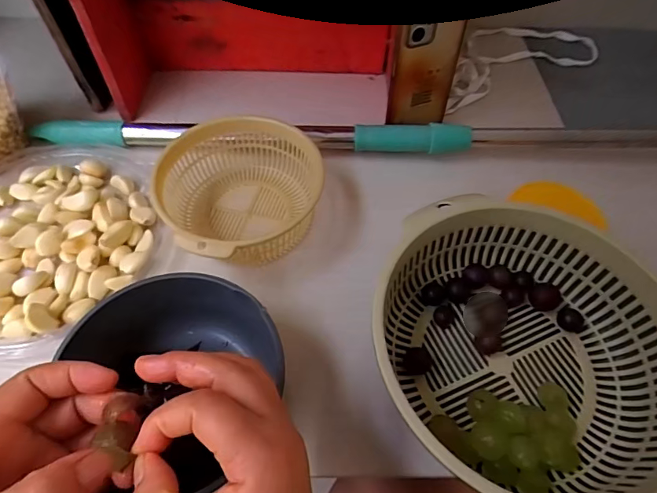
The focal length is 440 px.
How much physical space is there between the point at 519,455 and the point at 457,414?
0.176 feet

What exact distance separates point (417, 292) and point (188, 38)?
0.422 metres

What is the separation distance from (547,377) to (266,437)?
0.263 m

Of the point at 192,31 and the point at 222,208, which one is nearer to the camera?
the point at 222,208

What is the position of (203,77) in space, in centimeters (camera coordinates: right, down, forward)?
(-16.5, -22.2, 57.4)

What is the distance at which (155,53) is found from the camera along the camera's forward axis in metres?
0.546

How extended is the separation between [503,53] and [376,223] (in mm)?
359

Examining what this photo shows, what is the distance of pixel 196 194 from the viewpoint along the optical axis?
46.0 centimetres

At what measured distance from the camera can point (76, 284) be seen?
39.2 cm

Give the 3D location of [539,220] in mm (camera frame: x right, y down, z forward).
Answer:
(177, -21, 367)

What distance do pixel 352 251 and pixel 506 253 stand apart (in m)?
0.143

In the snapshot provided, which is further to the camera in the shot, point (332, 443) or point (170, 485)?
point (332, 443)

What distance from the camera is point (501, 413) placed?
0.318 metres

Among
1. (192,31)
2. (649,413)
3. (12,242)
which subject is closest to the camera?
(649,413)

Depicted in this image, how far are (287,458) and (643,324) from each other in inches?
11.98

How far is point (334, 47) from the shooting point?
55.5cm

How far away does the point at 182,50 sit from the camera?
21.71 inches

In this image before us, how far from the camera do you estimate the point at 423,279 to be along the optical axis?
0.399 metres

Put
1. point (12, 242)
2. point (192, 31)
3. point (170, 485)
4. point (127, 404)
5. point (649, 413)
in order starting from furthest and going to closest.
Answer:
point (192, 31), point (12, 242), point (649, 413), point (127, 404), point (170, 485)

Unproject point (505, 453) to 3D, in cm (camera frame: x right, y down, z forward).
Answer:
(12.2, 14.3, 30.1)

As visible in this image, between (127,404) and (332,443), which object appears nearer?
(127,404)

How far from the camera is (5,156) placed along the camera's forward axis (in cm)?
46.6

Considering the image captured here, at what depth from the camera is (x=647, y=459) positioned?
293 mm
